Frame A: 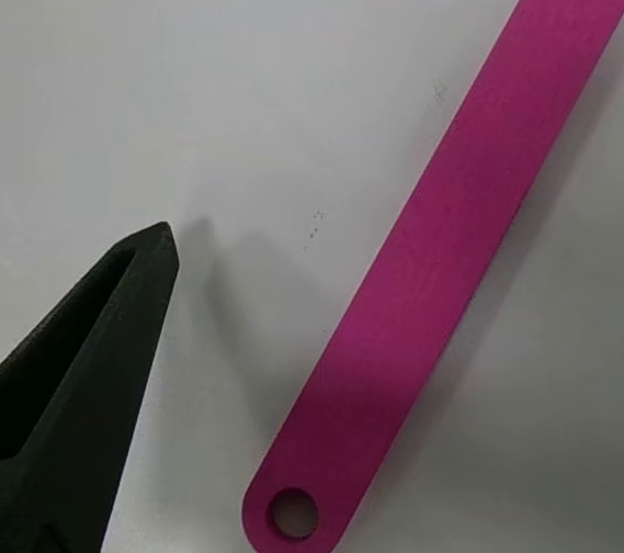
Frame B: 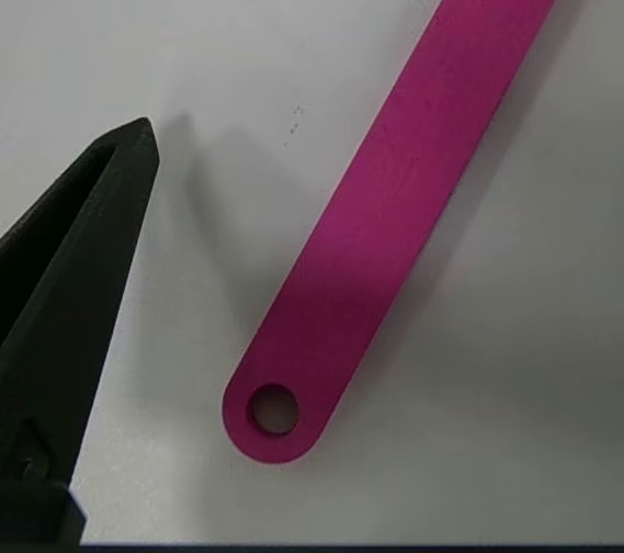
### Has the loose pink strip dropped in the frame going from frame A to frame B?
no

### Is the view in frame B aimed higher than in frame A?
no

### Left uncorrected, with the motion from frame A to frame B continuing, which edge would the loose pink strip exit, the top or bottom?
top

